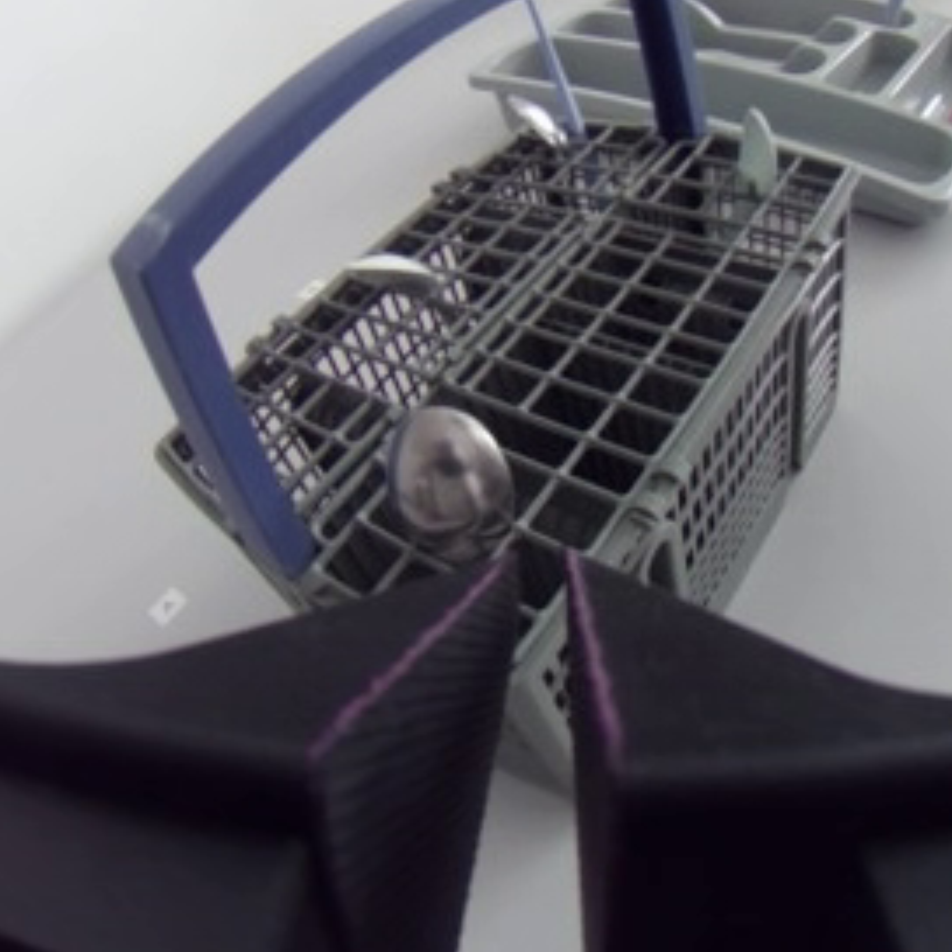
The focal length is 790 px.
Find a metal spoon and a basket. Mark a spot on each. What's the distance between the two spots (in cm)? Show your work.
Metal spoon: pixel (446, 456), depth ~ 16.6 cm
Basket: pixel (624, 330), depth ~ 23.2 cm
Difference across the image ~ 5.1 cm
Depth difference = 23.2 - 16.6 = 6.6 cm
Distance = sqrt(difference across the image**2 + depth difference**2) = sqrt(5.1**2 + 6.6**2) = 8.3 cm
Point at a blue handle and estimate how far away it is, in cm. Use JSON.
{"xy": [243, 162], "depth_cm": 14.3}
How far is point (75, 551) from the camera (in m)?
0.357
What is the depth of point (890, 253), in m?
0.420
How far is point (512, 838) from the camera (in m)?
0.232
